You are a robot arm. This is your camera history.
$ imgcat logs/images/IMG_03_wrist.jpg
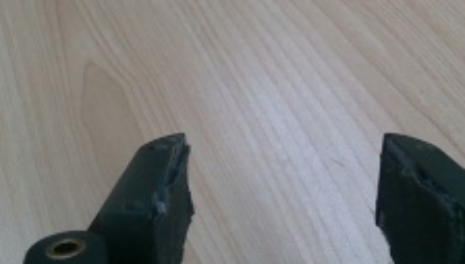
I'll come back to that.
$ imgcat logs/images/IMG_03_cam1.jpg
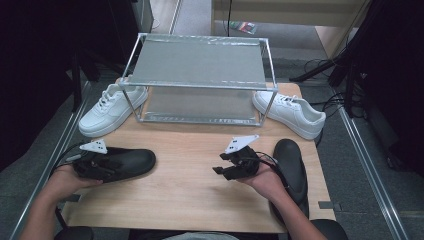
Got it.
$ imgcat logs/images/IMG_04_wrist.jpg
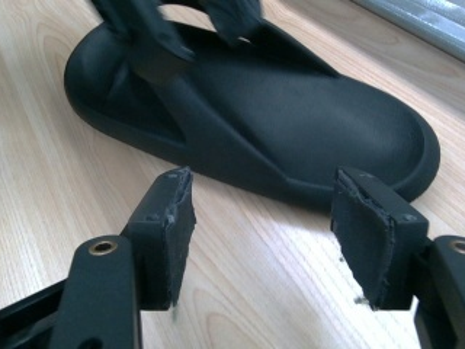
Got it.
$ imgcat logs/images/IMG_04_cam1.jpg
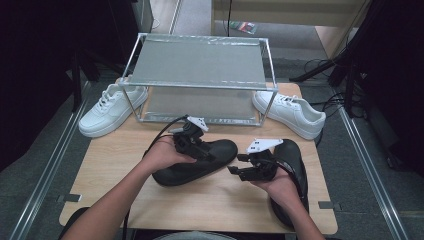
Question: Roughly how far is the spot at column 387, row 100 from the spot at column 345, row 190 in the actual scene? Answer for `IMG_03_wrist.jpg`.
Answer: 1.9 inches

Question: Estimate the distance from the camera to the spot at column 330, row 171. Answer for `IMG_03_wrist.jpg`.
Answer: 7.3 inches

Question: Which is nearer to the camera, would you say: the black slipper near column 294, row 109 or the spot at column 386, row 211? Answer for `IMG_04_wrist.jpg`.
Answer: the spot at column 386, row 211

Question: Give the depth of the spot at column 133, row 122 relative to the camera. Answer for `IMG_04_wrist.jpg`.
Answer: 8.2 inches

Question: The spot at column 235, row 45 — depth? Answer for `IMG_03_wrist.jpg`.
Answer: 8.8 inches

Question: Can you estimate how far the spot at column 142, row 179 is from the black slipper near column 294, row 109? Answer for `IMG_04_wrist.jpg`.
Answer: 4.3 inches

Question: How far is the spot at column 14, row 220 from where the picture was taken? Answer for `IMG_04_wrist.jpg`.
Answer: 8.6 inches

